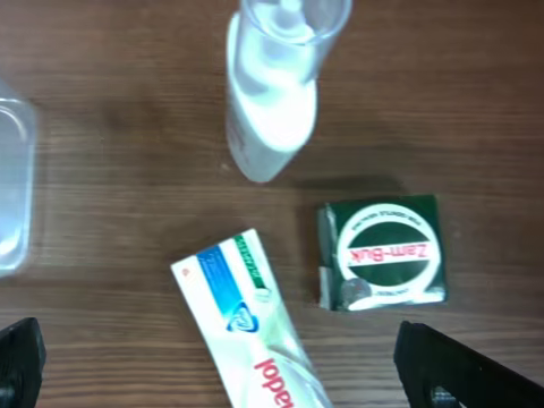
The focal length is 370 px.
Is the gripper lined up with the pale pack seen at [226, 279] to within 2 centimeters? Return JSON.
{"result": false}
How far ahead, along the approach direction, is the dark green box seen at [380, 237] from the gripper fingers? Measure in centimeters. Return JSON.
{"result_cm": 10.9}
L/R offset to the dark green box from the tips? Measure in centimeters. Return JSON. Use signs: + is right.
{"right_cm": 8.4}
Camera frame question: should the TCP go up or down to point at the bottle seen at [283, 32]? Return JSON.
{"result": "up"}
